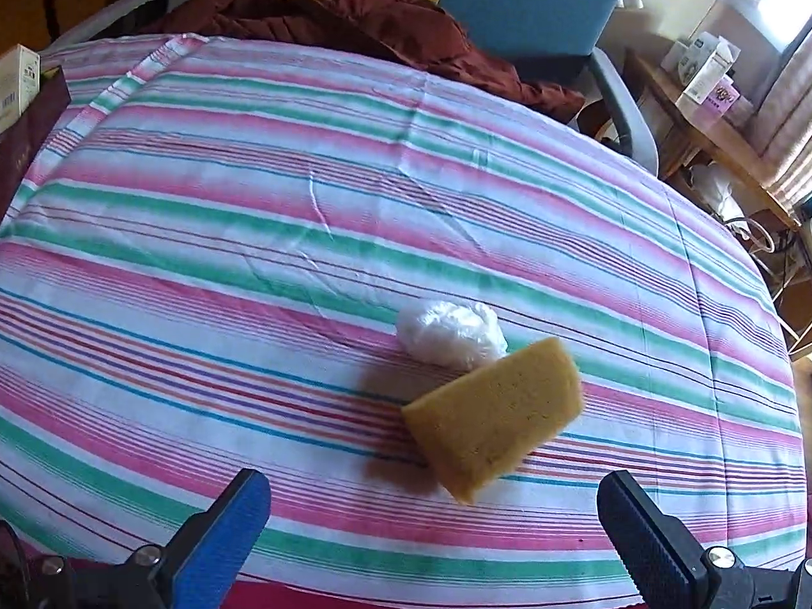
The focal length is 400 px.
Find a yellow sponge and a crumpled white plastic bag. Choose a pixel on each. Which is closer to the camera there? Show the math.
Yellow sponge: at (494, 414), depth ~ 17.3 cm
Crumpled white plastic bag: at (451, 331), depth ~ 19.3 cm
Comparison: 17.3 < 19.3
Answer: yellow sponge
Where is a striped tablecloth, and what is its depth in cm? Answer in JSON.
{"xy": [308, 209], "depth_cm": 24.5}
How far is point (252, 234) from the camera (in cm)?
22.5
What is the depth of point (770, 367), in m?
0.350
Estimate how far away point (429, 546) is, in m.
0.181
